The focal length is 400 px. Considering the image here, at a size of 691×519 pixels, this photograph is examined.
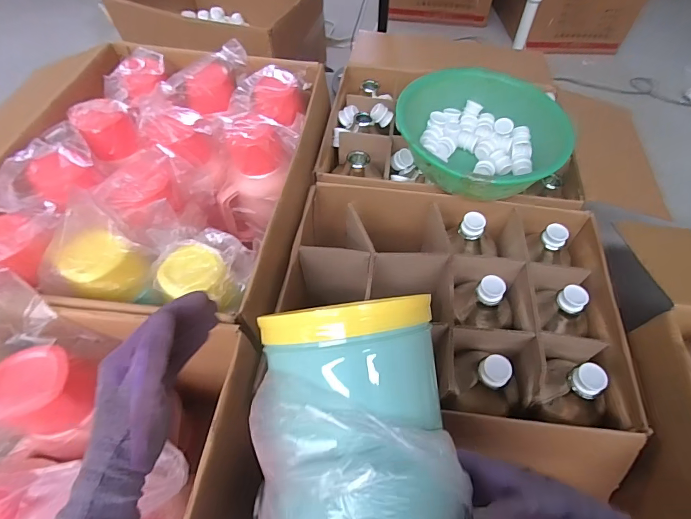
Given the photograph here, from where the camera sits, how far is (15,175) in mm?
735

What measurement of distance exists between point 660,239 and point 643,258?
0.093 meters

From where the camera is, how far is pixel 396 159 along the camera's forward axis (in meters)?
0.948

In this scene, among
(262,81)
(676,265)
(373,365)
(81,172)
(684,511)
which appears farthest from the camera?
(676,265)

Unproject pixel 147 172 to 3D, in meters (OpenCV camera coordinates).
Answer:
(-0.363, -0.162, 0.785)

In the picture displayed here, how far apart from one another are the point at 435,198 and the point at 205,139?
51.7 cm

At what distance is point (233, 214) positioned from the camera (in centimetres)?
95.0

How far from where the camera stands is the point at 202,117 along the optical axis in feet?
2.990

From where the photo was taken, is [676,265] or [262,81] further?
[676,265]

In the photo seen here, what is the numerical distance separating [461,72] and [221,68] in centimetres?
55.6

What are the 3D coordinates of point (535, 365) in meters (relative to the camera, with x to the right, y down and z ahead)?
(0.317, 0.176, 0.634)

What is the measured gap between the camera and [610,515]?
333mm

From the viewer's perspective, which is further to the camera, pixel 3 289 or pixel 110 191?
pixel 110 191

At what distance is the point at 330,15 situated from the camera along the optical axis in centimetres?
199.8

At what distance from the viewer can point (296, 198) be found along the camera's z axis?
31.18 inches

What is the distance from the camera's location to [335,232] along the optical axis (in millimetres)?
962

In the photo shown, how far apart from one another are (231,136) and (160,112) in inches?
5.66

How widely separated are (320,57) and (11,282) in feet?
4.778

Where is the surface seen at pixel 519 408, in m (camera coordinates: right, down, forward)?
(0.300, 0.255, 0.659)

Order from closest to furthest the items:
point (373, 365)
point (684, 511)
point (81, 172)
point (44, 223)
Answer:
point (373, 365)
point (684, 511)
point (44, 223)
point (81, 172)

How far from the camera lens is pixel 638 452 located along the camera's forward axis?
0.554 m

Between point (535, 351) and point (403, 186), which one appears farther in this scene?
point (403, 186)

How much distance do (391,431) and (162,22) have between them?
69.10 inches
